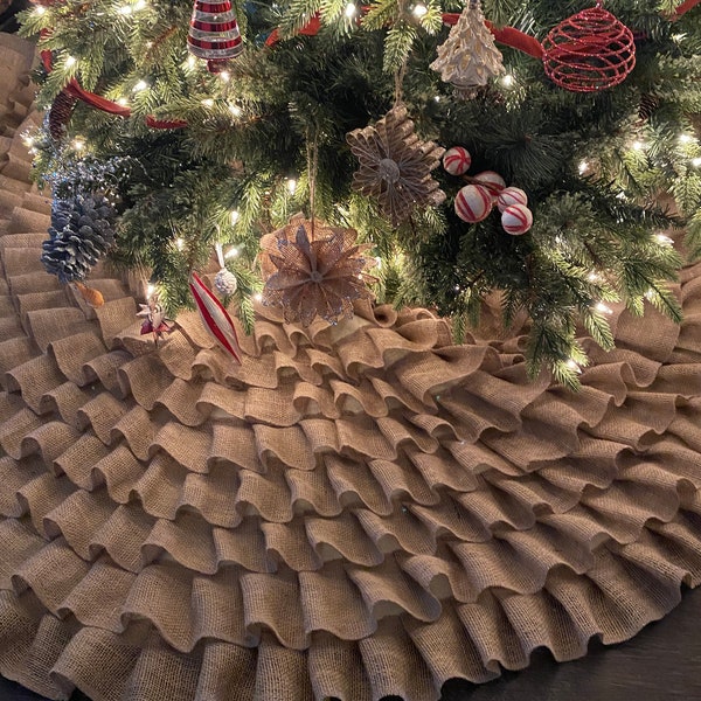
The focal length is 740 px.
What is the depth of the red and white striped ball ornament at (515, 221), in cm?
73.4
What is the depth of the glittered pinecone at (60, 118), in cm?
85.1
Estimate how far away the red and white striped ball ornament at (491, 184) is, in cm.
78.1
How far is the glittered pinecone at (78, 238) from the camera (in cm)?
82.5
